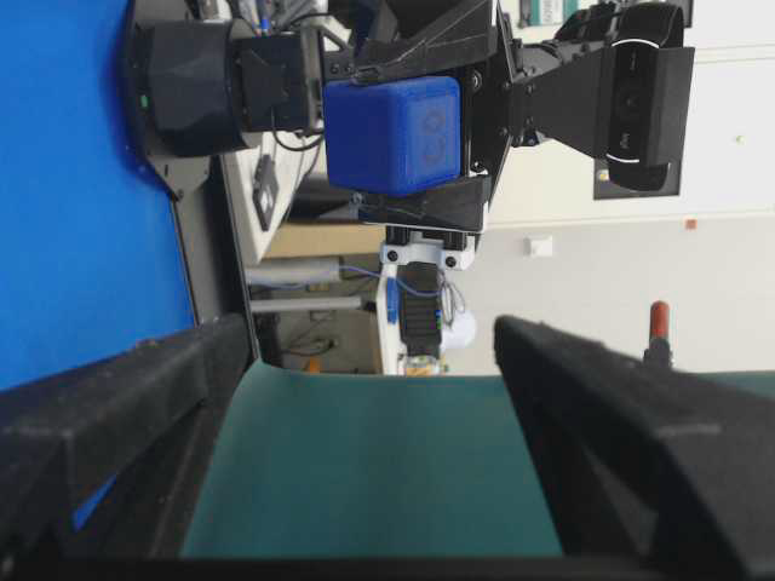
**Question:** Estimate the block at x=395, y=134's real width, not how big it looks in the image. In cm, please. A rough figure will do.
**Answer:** 5 cm.

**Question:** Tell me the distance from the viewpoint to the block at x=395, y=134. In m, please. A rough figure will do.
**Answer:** 0.28 m.

